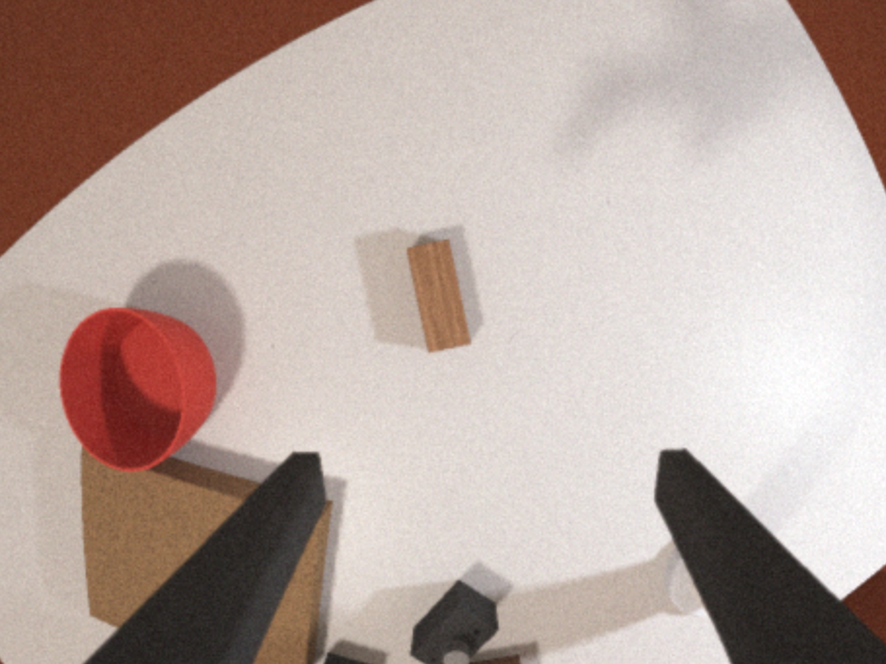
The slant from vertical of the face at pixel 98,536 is 90°.
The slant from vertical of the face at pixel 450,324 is 90°.
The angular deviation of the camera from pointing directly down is 4°.
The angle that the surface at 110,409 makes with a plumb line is 10°.
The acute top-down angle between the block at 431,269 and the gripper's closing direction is 79°.
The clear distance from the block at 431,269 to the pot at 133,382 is 17.5cm.
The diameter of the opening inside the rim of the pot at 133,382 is 12.0cm.
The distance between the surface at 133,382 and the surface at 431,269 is 28.6cm.
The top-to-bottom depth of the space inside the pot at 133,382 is 7.0cm.
